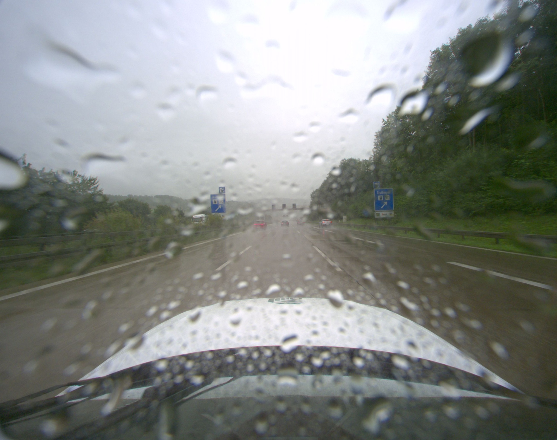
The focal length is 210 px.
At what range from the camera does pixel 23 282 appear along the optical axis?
5401 millimetres

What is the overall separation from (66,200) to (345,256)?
38.8 m

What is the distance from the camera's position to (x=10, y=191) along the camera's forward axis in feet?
75.0

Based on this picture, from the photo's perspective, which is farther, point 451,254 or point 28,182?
point 28,182

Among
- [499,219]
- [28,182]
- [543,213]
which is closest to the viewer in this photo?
[543,213]

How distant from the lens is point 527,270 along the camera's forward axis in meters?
5.88

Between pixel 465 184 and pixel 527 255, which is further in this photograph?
pixel 465 184

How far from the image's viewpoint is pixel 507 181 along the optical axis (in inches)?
593

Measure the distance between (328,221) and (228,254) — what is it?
726 inches

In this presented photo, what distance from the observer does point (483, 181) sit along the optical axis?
15.5 metres

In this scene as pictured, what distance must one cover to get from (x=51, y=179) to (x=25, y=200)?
3.97 m

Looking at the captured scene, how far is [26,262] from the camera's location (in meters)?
5.83

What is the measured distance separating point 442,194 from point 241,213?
871 inches

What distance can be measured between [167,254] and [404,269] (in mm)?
10350

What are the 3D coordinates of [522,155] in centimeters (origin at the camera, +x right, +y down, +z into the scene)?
(1589, -414, 1377)

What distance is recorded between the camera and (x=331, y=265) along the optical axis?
6998 millimetres

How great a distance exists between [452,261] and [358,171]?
21646 mm

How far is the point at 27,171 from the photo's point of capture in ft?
86.1

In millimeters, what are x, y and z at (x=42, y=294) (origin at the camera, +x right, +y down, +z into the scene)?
(-6749, 2114, 5873)

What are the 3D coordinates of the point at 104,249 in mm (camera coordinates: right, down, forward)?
(-6884, 1170, 8088)

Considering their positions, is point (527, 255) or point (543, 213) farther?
point (543, 213)

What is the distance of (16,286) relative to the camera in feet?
17.1

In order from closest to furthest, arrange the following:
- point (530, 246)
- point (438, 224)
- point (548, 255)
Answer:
point (548, 255), point (530, 246), point (438, 224)
